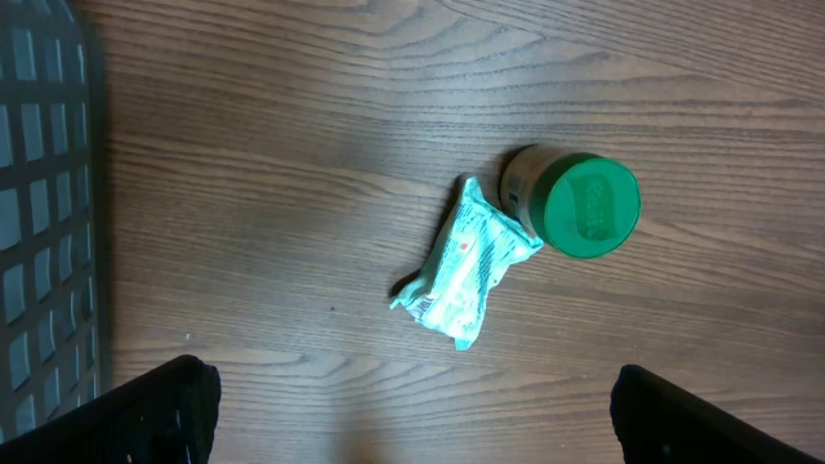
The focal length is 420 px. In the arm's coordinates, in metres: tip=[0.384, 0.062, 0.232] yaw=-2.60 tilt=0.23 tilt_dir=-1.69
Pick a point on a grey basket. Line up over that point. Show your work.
Grey basket: at (56, 374)
Spot straight below the gripper: (368, 193)
Offset right in the picture ≈ -0.181 m
Offset up in the picture ≈ -0.083 m
Picture right, in the arm's axes = (cos(yaw), sin(yaw)) = (cos(-2.60), sin(-2.60)) = (-0.857, -0.516)
Picture up, in the arm's axes = (-sin(yaw), cos(yaw)) = (0.516, -0.857)
Move = offset right × picture right + offset up × picture up = -0.181 × (-0.857, -0.516) + (-0.083) × (0.516, -0.857) = (0.112, 0.165) m
New position = tip + move = (0.384, 0.062) + (0.112, 0.165) = (0.496, 0.227) m
Distance to move = √(0.112² + 0.165²) = 0.199 m
Lined up to begin with (within 0.02 m)? 0.199 ≥ 0.02, so no
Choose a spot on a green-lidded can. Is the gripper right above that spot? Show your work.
Green-lidded can: at (571, 195)
Spot straight below the gripper: (368, 193)
Offset right in the picture ≈ 0.119 m
Offset up in the picture ≈ 0.012 m
Picture right, in the arm's axes = (cos(yaw), sin(yaw)) = (cos(-2.60), sin(-2.60)) = (-0.857, -0.516)
Picture up, in the arm's axes = (-sin(yaw), cos(yaw)) = (0.516, -0.857)
Move = offset right × picture right + offset up × picture up = 0.119 × (-0.857, -0.516) + 0.012 × (0.516, -0.857) = (-0.096, -0.072) m
New position = tip + move = (0.384, 0.062) + (-0.096, -0.072) = (0.288, -0.010) m
Distance to move = √((-0.096)² + (-0.072)²) = 0.120 m
Lined up (within 0.02 m)? 0.120 ≥ 0.02, so no
